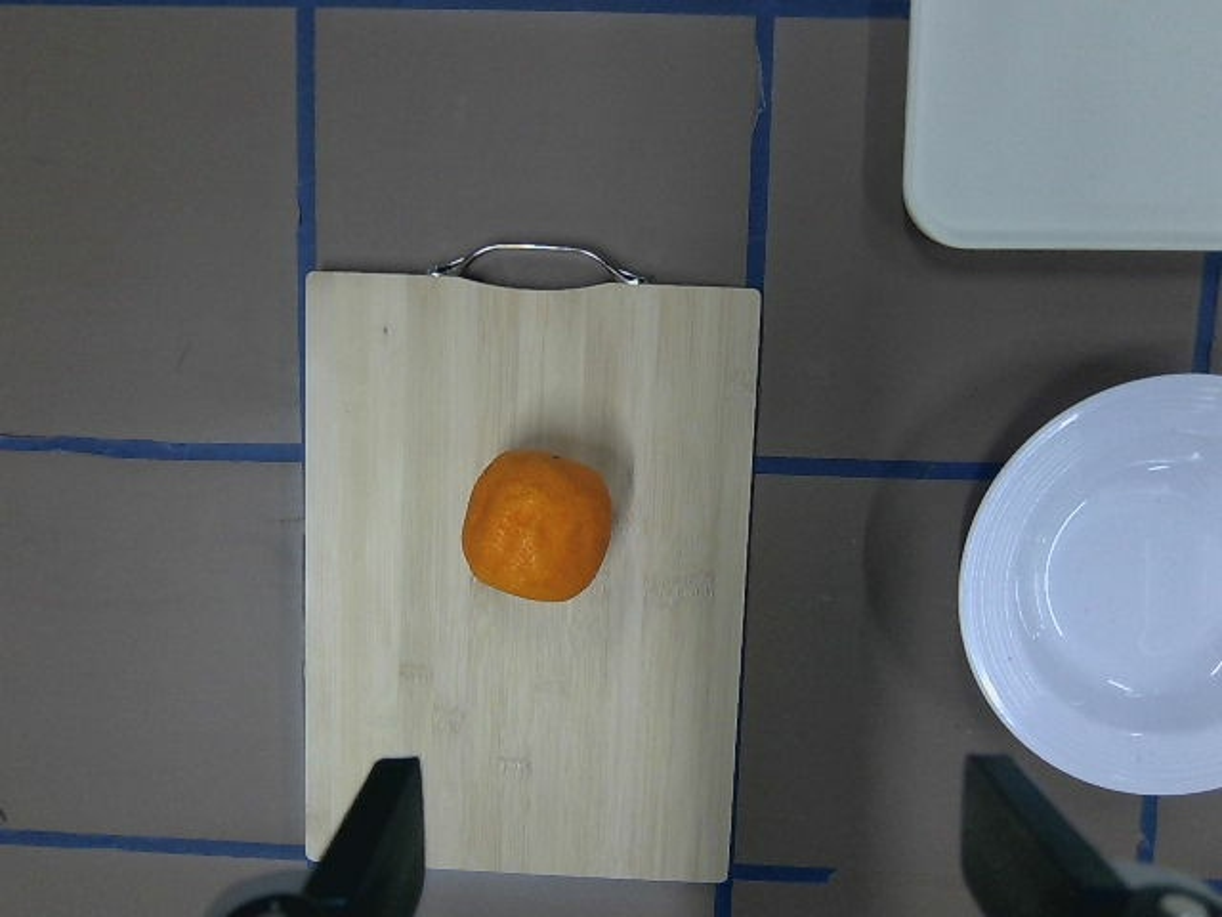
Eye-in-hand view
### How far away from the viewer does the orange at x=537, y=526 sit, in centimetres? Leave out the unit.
41.2

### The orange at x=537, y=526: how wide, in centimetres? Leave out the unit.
7.0

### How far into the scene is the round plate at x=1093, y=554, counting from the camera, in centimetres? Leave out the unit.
47.8

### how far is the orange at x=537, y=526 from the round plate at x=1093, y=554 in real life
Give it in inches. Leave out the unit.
11.9

